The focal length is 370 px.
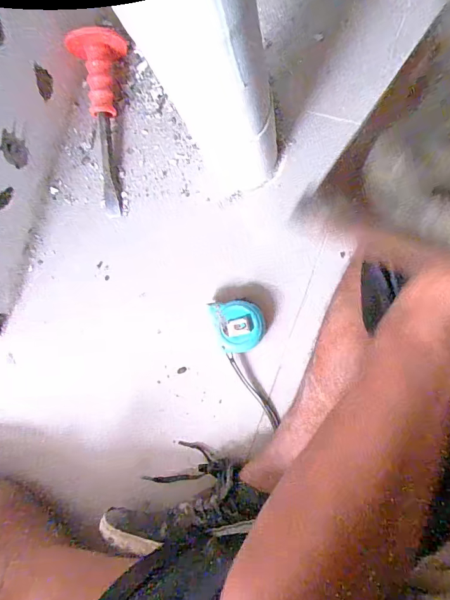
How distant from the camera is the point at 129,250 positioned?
52.2cm

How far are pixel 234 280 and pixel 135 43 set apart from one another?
333 millimetres

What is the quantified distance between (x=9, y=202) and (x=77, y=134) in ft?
0.451

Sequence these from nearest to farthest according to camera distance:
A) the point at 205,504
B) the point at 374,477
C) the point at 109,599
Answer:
the point at 374,477
the point at 109,599
the point at 205,504

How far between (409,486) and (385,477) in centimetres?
1.5

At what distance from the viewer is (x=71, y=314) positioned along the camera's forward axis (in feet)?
1.877

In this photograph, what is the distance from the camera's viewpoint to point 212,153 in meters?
0.497

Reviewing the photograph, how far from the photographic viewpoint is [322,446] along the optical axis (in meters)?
0.256

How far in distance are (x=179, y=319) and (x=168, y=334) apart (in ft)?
0.086

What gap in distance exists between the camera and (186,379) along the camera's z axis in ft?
1.657

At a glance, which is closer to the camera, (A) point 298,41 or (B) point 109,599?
(B) point 109,599

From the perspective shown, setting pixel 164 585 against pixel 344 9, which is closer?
pixel 164 585

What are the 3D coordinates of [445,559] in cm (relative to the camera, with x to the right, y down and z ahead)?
(13.0, 15.2, 21.8)

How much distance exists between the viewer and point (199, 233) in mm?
505

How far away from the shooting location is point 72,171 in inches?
20.94

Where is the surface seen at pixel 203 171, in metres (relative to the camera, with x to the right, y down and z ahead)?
(-0.029, -0.173, 0.502)

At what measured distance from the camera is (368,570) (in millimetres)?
219

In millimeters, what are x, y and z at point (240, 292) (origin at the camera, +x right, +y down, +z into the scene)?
(21, -11, 496)

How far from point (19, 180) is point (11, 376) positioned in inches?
11.39

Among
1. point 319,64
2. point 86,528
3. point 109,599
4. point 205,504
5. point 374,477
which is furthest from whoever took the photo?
point 86,528

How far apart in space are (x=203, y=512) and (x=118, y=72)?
567mm

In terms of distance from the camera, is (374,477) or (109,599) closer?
(374,477)

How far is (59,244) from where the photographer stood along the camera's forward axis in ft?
1.736
